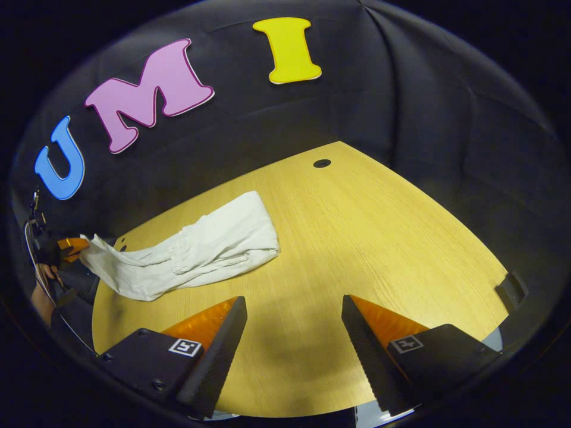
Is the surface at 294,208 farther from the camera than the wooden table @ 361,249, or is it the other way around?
surface at 294,208

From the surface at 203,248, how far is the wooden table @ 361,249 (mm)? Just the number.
322

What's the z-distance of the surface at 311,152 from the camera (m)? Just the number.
0.653

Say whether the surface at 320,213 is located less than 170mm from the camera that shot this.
No

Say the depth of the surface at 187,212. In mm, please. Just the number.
605

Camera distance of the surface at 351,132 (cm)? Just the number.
62.7

